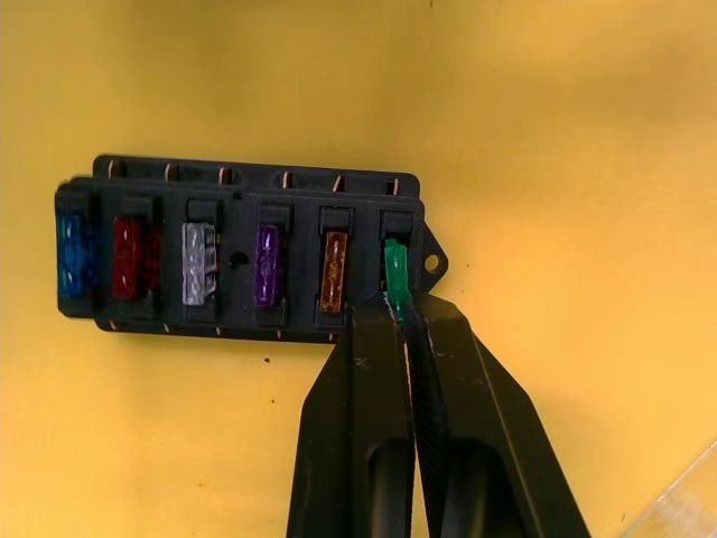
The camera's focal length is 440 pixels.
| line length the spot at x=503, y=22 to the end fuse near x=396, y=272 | 8 cm |
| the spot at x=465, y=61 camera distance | 13 cm |
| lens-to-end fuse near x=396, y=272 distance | 10 cm |
